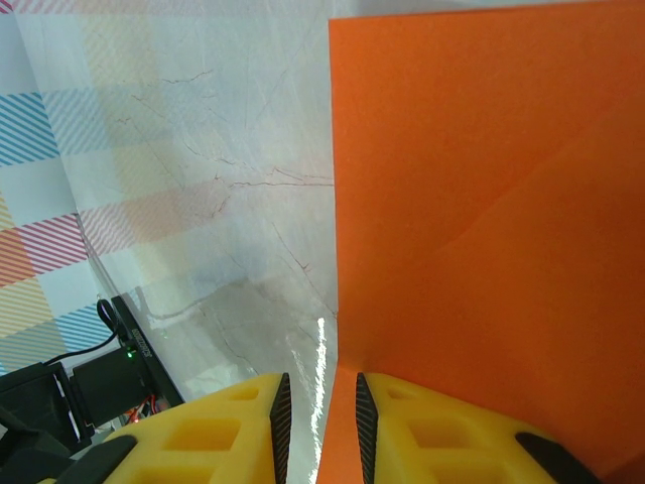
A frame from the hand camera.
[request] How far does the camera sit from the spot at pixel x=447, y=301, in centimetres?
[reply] about 6.9 centimetres
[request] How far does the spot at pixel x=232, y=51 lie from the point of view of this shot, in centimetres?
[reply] about 10.1 centimetres
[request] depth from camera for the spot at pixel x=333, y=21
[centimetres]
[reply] about 7.0 centimetres
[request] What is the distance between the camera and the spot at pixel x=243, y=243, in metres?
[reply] about 0.133 metres
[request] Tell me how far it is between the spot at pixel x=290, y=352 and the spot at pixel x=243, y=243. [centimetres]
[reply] about 4.0 centimetres
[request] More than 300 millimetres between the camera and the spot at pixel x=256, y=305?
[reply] no
